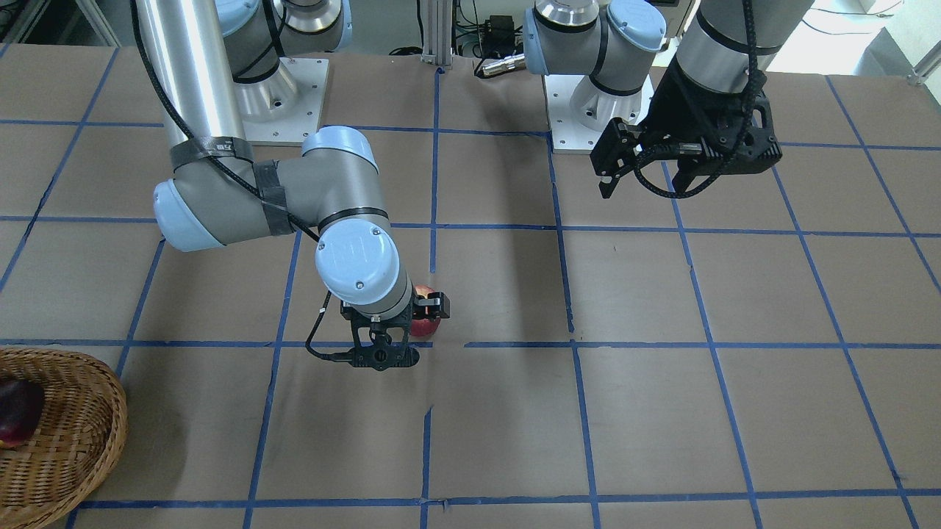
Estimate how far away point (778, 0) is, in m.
0.365
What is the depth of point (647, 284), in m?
0.934
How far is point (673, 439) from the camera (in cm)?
79.6
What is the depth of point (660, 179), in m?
1.052
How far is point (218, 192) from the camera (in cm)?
50.8
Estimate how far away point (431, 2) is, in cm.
105.6
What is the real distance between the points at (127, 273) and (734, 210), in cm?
114.0
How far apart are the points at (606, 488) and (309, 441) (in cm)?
44.7
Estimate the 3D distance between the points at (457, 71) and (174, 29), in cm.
76.6
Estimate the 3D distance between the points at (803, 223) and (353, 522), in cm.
98.0
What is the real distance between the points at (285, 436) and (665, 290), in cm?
68.6
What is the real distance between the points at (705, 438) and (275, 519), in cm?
64.9
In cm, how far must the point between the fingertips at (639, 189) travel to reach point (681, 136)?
12.4
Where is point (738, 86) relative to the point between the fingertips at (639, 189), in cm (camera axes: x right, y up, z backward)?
2.6, 6.0, 17.3
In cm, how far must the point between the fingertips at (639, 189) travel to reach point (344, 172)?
33.6
